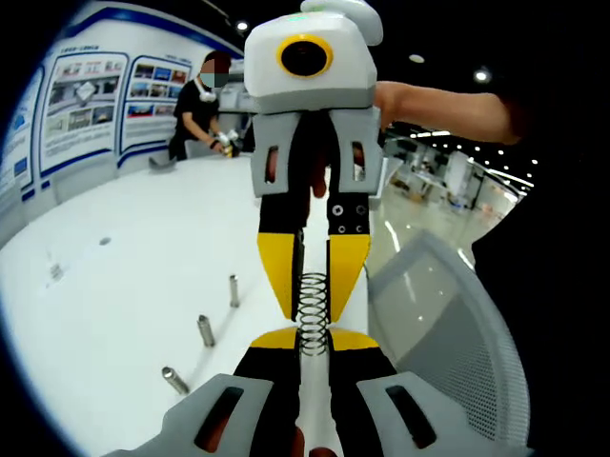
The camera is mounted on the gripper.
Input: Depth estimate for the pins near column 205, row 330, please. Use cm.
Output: 19
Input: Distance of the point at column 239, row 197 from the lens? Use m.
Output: 0.69
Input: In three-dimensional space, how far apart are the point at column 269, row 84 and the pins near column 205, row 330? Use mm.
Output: 244
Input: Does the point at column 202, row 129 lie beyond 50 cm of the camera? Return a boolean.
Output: true
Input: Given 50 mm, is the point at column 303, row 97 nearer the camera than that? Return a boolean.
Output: false
